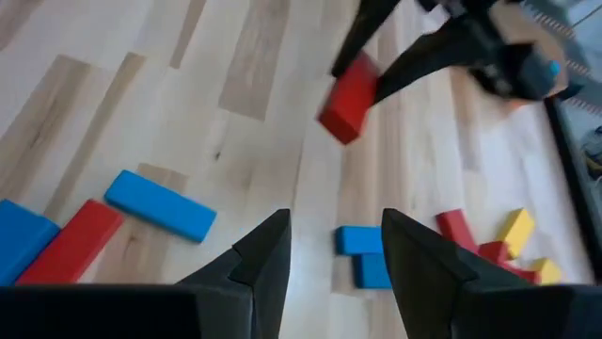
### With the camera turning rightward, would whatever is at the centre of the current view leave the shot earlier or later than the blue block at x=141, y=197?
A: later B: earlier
A

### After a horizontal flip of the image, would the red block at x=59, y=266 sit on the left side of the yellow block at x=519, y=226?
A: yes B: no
B

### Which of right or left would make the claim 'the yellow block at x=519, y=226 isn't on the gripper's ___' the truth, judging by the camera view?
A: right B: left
B

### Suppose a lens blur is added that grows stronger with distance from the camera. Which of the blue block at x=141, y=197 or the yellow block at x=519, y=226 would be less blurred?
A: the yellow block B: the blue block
B

